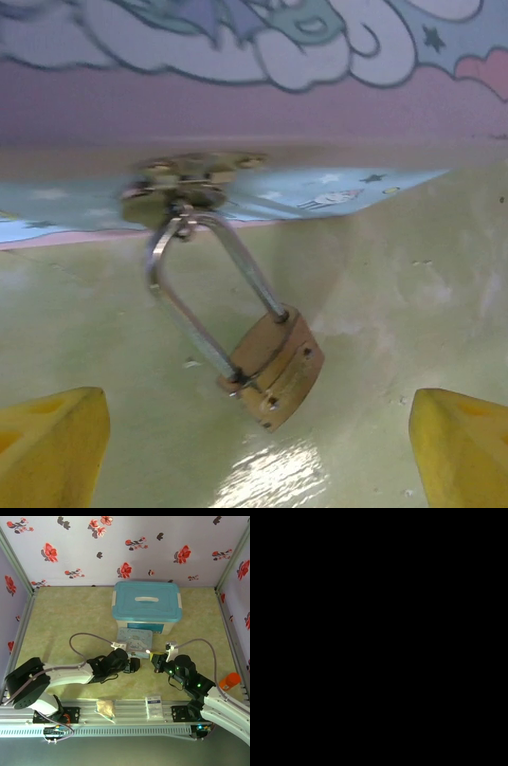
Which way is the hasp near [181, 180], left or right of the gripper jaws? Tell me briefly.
Left, no doubt.

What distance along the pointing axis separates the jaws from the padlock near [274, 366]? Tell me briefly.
0.015 m in the pointing direction.

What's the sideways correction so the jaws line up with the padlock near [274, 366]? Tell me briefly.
Best guess: 0.004 m to the right.

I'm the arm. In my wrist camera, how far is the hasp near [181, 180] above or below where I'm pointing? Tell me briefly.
Jog 0.047 m up.

